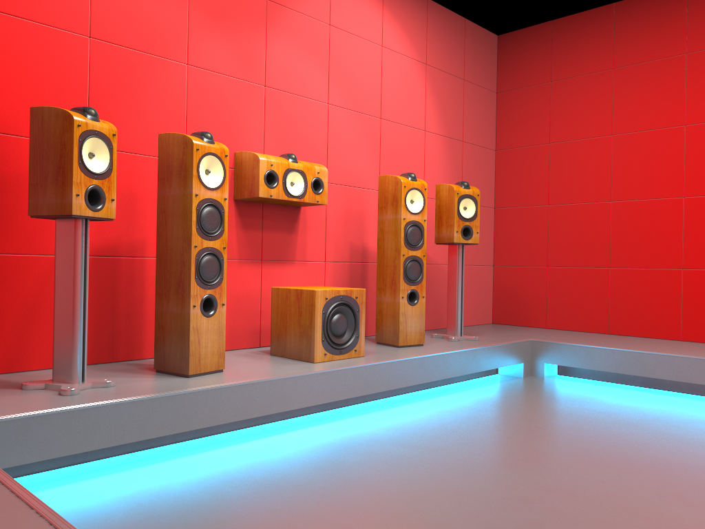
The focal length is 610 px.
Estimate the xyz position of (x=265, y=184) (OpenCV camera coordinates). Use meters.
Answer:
(-0.46, -0.42, 3.23)

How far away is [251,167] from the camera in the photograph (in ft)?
10.7

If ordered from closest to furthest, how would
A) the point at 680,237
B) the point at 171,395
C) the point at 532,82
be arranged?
the point at 171,395 < the point at 680,237 < the point at 532,82

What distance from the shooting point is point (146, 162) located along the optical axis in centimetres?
299

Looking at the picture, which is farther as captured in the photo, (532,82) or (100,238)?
(532,82)

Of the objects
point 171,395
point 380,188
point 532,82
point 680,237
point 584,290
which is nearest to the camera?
point 171,395

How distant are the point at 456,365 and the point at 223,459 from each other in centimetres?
167

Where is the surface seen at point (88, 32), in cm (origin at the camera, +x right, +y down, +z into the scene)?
(-120, -106, 278)

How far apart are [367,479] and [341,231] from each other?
6.91 feet

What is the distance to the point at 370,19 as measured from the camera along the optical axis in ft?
13.6

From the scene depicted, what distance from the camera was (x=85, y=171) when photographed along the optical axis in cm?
222

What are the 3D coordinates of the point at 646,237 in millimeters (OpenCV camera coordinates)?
(2125, -197, 4418)

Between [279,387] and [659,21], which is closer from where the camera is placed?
[279,387]

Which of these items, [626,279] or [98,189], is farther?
[626,279]

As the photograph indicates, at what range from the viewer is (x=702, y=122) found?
417 cm

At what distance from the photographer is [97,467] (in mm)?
2162

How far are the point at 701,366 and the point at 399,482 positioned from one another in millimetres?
2274

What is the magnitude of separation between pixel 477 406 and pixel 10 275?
90.7 inches

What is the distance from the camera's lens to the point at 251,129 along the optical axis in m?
3.44

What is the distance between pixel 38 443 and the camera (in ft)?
6.27

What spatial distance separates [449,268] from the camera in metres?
4.14

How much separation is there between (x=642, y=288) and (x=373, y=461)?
3.00m

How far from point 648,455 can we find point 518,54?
3.73m
